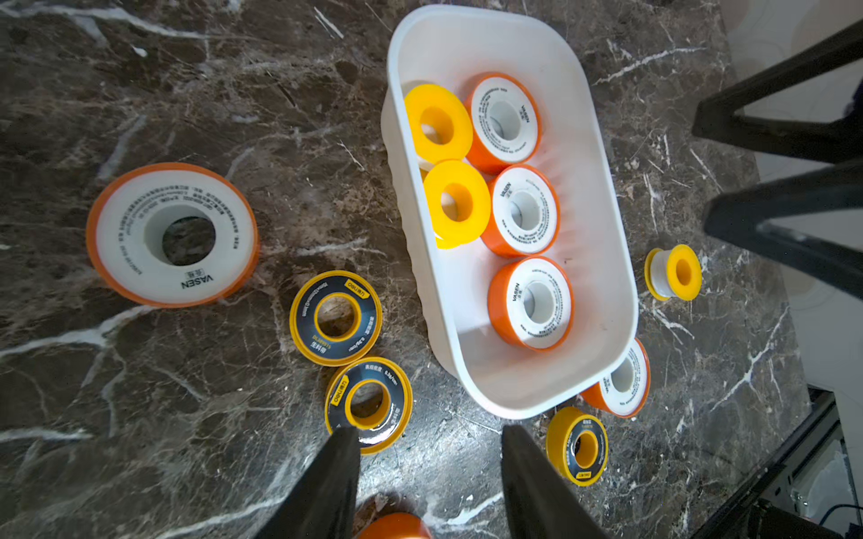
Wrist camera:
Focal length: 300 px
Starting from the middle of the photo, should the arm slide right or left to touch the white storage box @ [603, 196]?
Right
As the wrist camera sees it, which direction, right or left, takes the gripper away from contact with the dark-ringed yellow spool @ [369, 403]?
Right
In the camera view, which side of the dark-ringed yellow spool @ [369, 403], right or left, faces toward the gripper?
Right
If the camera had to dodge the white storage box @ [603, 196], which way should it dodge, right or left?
Left
